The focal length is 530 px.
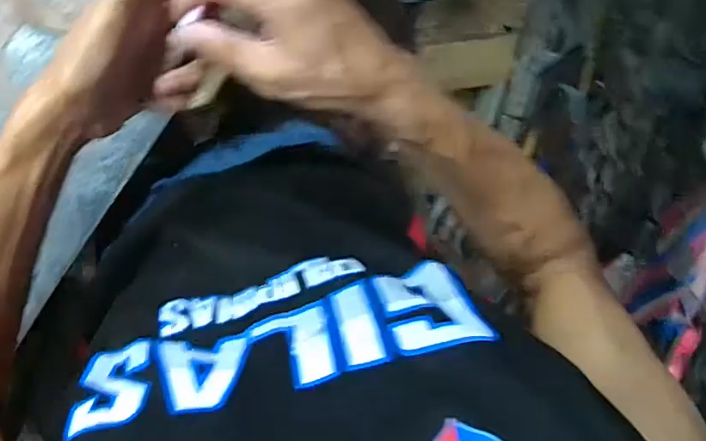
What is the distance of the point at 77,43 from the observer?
0.24 metres

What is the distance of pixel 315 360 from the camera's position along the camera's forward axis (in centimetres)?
26.2

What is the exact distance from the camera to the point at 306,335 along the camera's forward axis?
281 mm

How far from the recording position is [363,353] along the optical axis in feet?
0.84

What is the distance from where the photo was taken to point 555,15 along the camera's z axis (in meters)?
1.51

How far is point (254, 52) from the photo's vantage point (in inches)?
10.57

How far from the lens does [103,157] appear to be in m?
0.48

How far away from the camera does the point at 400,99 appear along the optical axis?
0.29m
